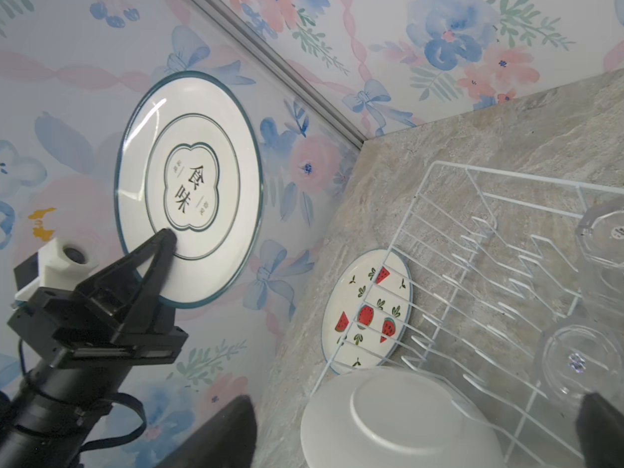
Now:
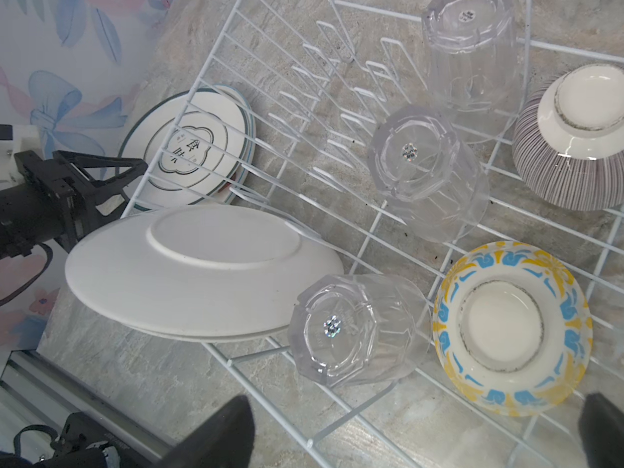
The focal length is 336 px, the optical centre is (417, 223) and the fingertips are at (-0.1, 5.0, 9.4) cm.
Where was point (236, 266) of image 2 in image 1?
[420, 452]
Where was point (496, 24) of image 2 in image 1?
out of view
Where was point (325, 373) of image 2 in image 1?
out of view
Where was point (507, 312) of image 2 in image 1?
out of view
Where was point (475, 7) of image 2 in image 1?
out of view
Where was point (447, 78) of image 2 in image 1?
[604, 284]
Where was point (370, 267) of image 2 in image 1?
[527, 450]
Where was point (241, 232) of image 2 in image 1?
[416, 408]
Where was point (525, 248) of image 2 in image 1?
out of view
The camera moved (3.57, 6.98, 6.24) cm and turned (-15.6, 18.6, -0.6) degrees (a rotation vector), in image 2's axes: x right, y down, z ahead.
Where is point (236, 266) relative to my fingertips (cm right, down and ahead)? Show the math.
In image 1: (420, 452)
Lens distortion: small, but non-square pixels can throw off triangulation
Estimated depth ≈ 24.6 cm
Right of the camera ≈ -13.2 cm
Down from the camera ≈ 3.0 cm
From the fingertips = (right, down, depth) - fingertips = (-13.2, 3.0, 24.6) - (-0.1, 5.0, 9.4) = (-13.1, -2.0, 15.2) cm
Between the fingers? no
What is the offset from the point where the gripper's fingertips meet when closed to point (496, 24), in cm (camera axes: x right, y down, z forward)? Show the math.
In image 1: out of view, so can't triangulate
Estimated depth ≈ 23.3 cm
Right of the camera ≈ 5.5 cm
Down from the camera ≈ -13.0 cm
From the fingertips = (right, down, depth) - fingertips = (5.5, -13.0, 23.3) - (-0.1, 5.0, 9.4) = (5.6, -18.0, 13.9) cm
Between the fingers? no
